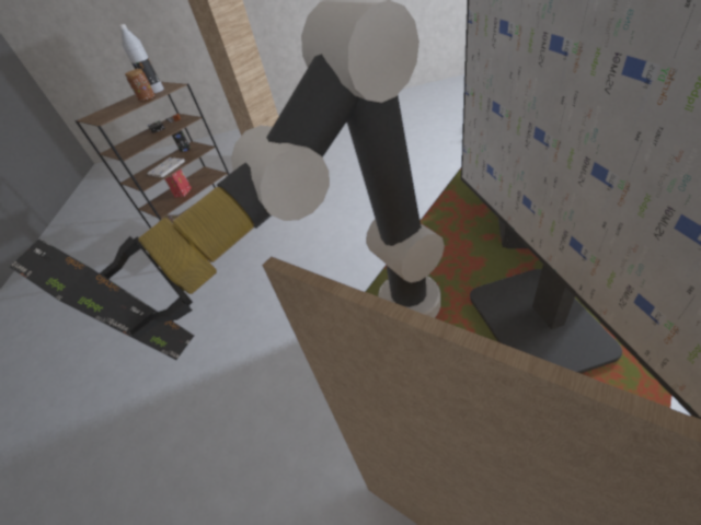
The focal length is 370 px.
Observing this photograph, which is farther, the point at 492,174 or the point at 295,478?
the point at 295,478

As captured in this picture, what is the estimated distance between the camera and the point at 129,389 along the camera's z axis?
5.706 ft

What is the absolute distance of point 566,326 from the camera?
2.094 ft

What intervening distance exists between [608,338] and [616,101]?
0.40 m

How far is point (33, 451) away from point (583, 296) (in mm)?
2153

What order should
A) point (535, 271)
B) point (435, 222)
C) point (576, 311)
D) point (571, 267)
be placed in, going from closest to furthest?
point (571, 267), point (576, 311), point (535, 271), point (435, 222)

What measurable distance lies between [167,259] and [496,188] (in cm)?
54.2

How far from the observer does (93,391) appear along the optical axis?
1.77 metres

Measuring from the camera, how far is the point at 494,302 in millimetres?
700

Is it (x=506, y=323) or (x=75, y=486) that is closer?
(x=506, y=323)

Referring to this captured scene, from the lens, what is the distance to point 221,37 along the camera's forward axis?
2348 mm

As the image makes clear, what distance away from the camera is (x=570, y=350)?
606mm

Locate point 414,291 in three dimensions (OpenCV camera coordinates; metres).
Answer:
(0.116, 0.053, 0.668)

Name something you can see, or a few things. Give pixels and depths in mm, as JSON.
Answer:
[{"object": "monitor", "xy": [592, 178], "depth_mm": 435}, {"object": "box", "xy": [96, 296], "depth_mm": 341}]

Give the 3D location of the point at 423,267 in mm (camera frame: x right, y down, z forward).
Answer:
(121, 8, 614)

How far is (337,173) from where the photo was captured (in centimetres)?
285.8

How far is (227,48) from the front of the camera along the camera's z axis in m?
2.40

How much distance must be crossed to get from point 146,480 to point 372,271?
134.7cm
